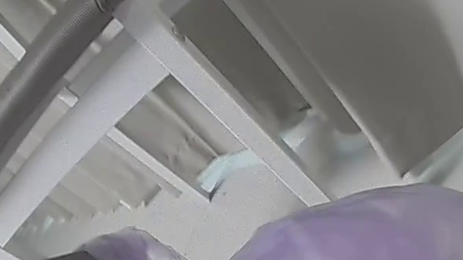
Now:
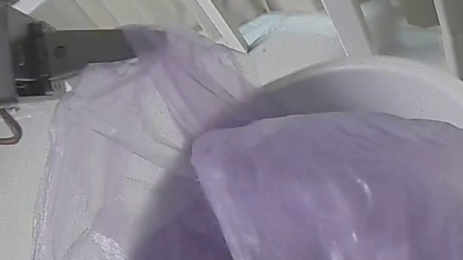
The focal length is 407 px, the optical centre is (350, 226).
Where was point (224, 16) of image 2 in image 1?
[179, 175]
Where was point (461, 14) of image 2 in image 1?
[379, 120]
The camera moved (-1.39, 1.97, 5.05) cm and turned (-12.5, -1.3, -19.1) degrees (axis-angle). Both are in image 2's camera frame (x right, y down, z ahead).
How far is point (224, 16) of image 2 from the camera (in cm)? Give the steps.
In image 1: (179, 175)
Lens distortion: too large to triangulate
Depth ~ 71.8 cm
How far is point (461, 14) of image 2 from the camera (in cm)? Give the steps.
In image 1: (379, 120)
Lens distortion: too large to triangulate
Depth ~ 42.1 cm
